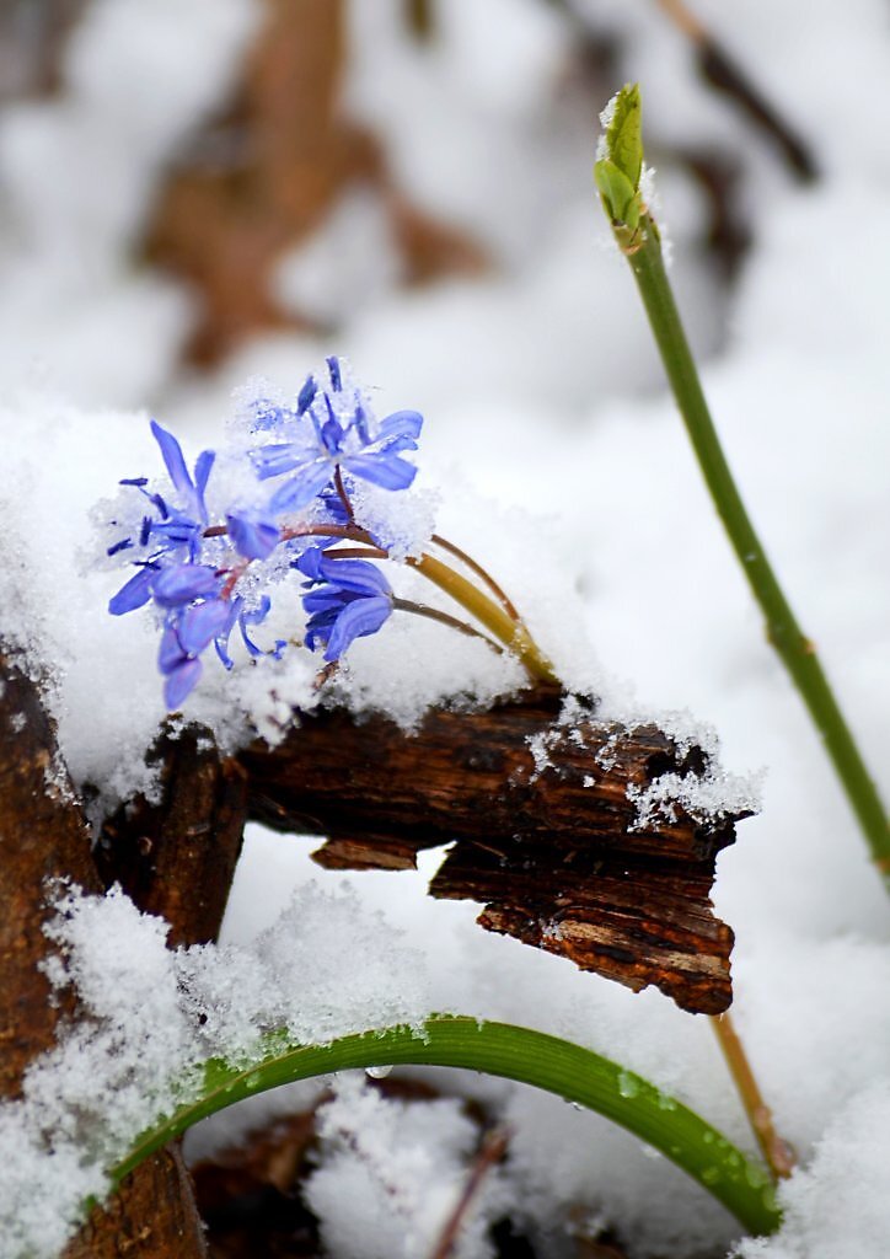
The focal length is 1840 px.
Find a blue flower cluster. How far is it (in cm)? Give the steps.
Position in the image: (263, 529)
Edge pixels: (160, 647), (412, 411)
Span in pixels = √((412 - 160)² + (647 - 411)²) = 345 px
True span ≈ 3.8 cm
Distance = focal length × true span / span in pixels = 1840 × 3.8 / 345 = 20.3 cm
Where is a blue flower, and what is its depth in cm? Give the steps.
Position in the image: (167, 520)
Edge pixels: (127, 611), (203, 453)
Span in pixels = √((203 - 127)² + (611 - 453)²) = 175 px
True span ≈ 1.9 cm
Distance = focal length × true span / span in pixels = 1840 × 1.9 / 175 = 20.0 cm
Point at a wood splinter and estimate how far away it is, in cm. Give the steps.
Position in the image: (519, 830)
Edge pixels: (258, 743), (730, 932)
Span in pixels = √((730 - 258)² + (932 - 743)²) = 508 px
True span ≈ 6.0 cm
Distance = focal length × true span / span in pixels = 1840 × 6.0 / 508 = 21.7 cm
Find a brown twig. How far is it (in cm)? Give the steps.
Position in the image: (754, 1101)
Edge pixels: (719, 1016), (786, 1178)
Span in pixels = √((786 - 719)² + (1178 - 1016)²) = 175 px
True span ≈ 2.2 cm
Distance = focal length × true span / span in pixels = 1840 × 2.2 / 175 = 23.1 cm
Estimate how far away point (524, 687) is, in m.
0.223
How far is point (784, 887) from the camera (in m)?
0.282
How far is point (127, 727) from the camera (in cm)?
21.9
